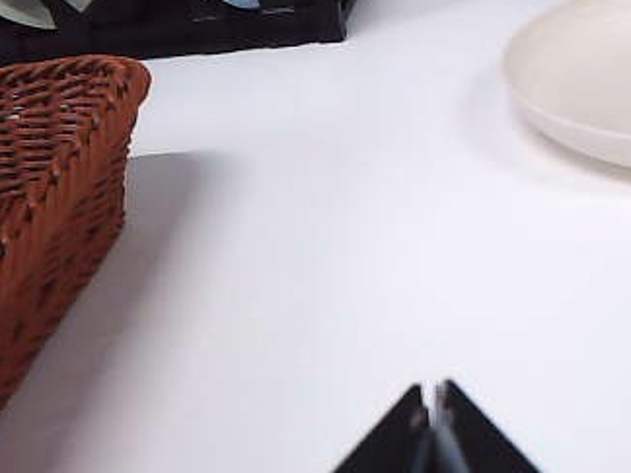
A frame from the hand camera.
Input: I need to know if the point at (x=431, y=123) is closer than 20cm to the camera. Write 1 for yes and 0 for no.
Output: 0
Input: What distance separates the point at (x=372, y=236) from the camera?
Output: 37.2cm
Input: Going by depth from the camera, is the point at (x=296, y=146) the nearer one relative to the point at (x=513, y=273)? Write 1 for yes and 0 for no.
Output: 0
Input: If I'm looking through this camera, how far away is the point at (x=454, y=291)?
Output: 32.6cm
